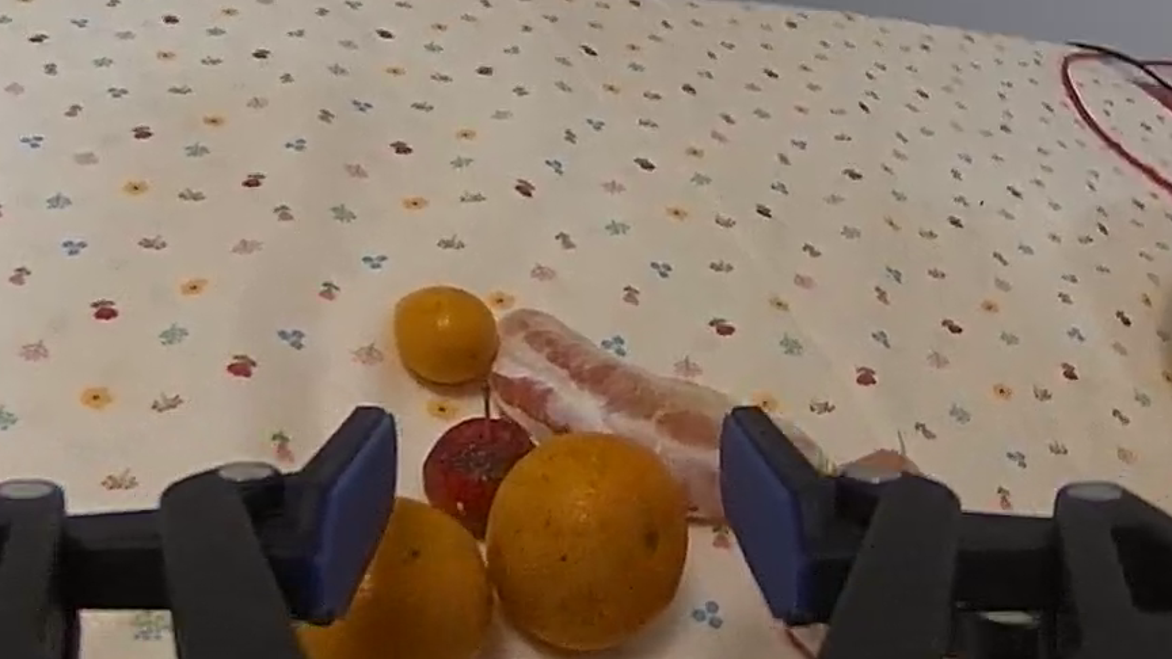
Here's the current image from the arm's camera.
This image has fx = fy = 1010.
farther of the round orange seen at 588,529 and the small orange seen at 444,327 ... small orange
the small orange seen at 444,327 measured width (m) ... 0.025
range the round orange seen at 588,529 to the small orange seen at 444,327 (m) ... 0.077
